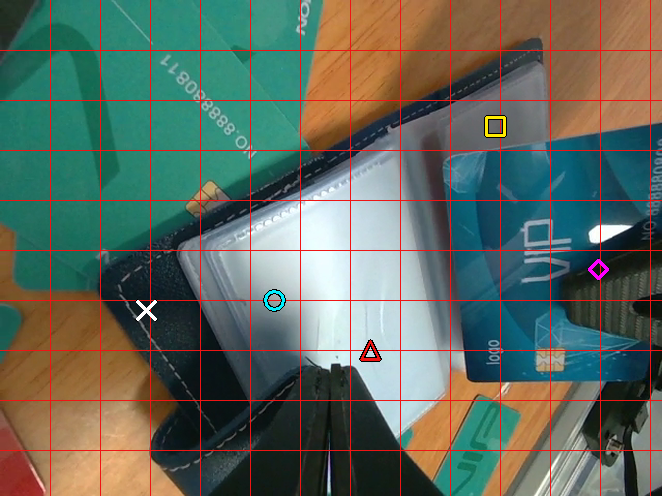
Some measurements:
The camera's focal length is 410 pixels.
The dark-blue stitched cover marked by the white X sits 84 millimetres from the camera.
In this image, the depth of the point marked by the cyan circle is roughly 95 millimetres.
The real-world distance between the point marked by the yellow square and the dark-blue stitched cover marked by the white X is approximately 111 millimetres.
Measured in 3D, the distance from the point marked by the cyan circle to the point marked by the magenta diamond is 84 millimetres.
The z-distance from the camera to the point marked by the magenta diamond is 105 millimetres.
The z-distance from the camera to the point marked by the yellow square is 125 millimetres.
